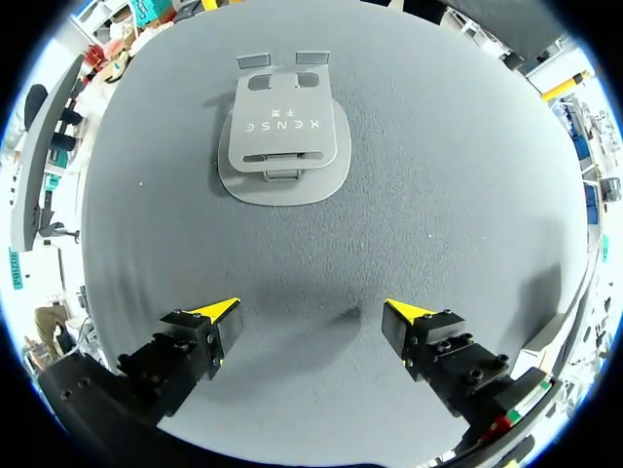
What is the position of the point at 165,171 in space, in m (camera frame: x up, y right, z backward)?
(0.040, -0.103, -0.113)

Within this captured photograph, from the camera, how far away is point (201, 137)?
11.5cm

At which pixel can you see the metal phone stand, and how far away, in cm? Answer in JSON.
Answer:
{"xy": [283, 136], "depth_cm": 10.0}

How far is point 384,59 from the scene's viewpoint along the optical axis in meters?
0.125

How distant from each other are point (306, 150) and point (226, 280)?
8.8 centimetres

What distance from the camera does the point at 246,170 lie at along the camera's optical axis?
9.9cm

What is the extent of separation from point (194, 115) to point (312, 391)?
0.218 meters

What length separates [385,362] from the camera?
0.389ft

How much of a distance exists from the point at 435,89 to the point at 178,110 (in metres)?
0.216

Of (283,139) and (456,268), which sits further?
(456,268)

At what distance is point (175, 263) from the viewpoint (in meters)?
0.112

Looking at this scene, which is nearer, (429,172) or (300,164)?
(300,164)

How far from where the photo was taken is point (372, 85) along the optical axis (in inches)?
4.86

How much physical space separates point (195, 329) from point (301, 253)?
0.235 feet

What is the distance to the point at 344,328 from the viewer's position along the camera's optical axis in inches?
4.63

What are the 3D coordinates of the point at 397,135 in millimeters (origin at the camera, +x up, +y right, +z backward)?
(65, 58, -123)

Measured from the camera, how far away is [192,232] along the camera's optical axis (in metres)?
0.114
